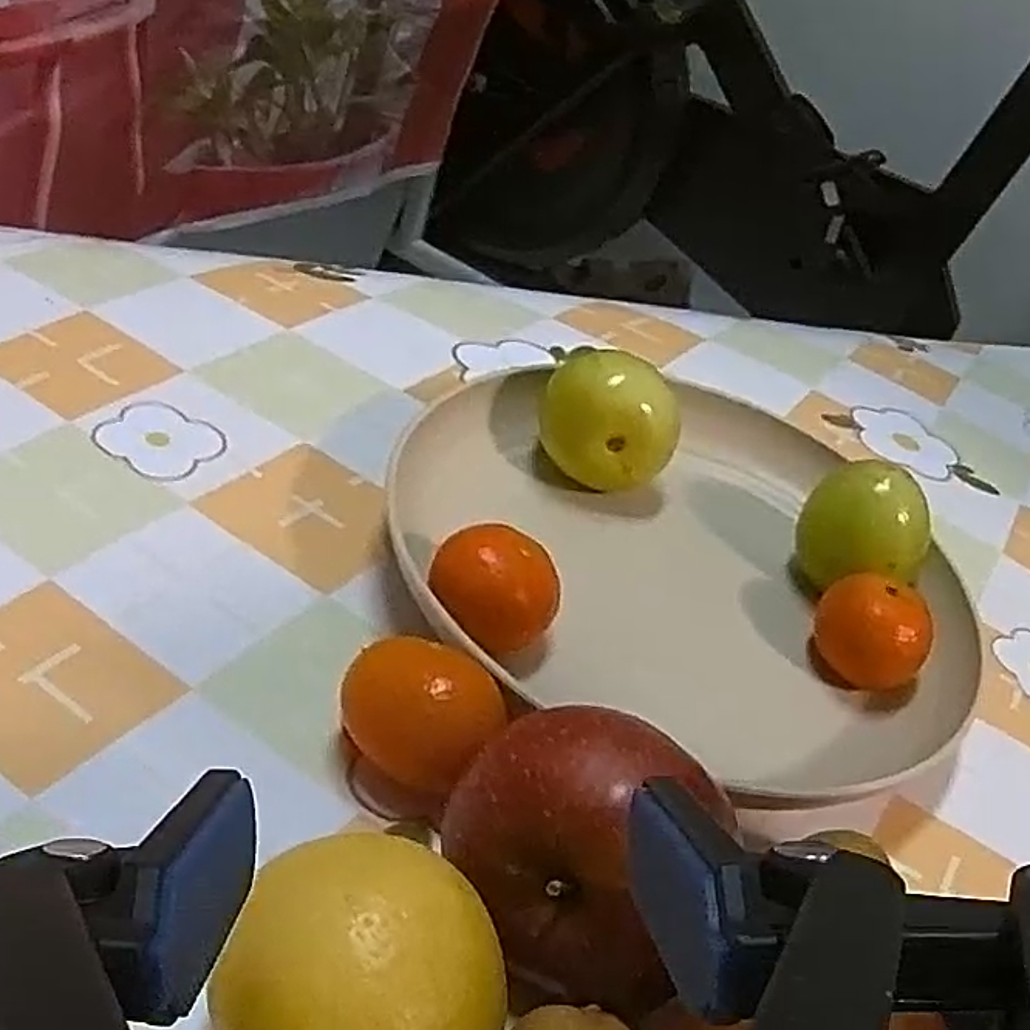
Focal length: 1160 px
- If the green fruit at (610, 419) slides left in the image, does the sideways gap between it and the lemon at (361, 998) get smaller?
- yes
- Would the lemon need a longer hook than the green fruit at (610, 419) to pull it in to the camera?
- no
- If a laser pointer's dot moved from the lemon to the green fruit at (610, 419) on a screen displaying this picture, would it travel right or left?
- right
